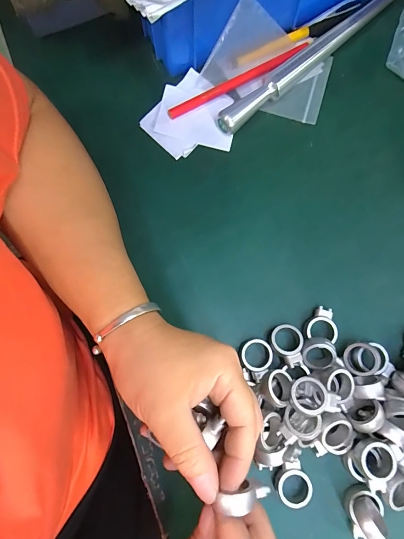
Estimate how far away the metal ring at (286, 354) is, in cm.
25.5
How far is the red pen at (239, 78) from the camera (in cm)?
29.9
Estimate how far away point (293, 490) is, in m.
0.231
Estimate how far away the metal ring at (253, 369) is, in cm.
25.6
